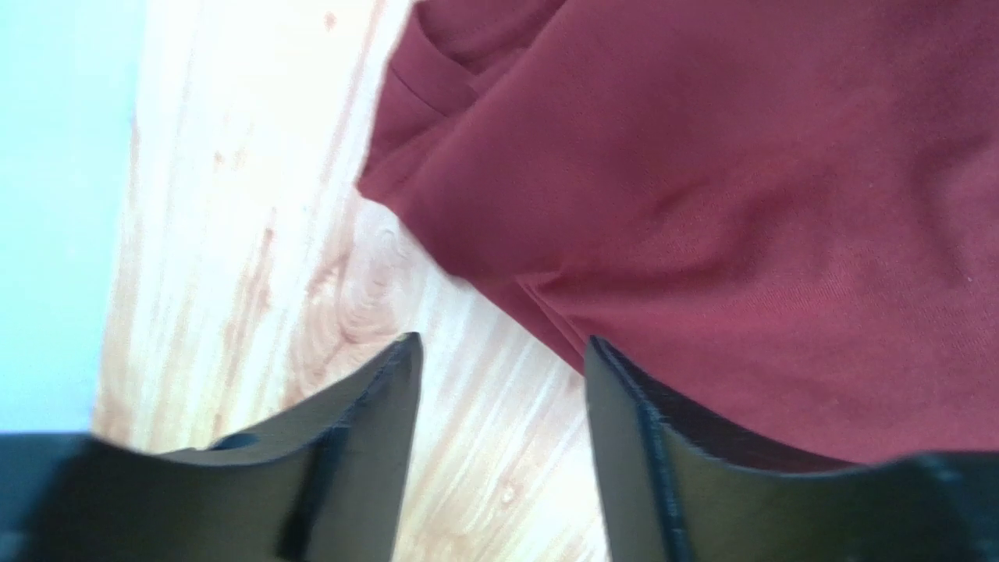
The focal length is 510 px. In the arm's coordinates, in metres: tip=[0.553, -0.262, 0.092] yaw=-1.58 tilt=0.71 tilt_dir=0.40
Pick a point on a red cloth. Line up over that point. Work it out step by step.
Red cloth: pixel (727, 200)
Spot straight below the gripper: (544, 310)
Gap right in the picture ≈ 0.060 m
Gap up in the picture ≈ 0.044 m
Picture right, in the arm's axes = (cos(yaw), sin(yaw)) = (cos(-1.58), sin(-1.58)) = (-0.009, -1.000)
Picture up, in the arm's axes = (-sin(yaw), cos(yaw)) = (1.000, -0.009)
Move = gap right × picture right + gap up × picture up = 0.060 × (-0.009, -1.000) + 0.044 × (1.000, -0.009) = (0.043, -0.060) m
Target = tip + move = (0.553, -0.262) + (0.043, -0.060) = (0.596, -0.322) m
Length of the move = √(0.043² + (-0.060)²) = 0.074 m
Lined up to begin with (within 0.02 m)? 0.074 ≥ 0.02, so no
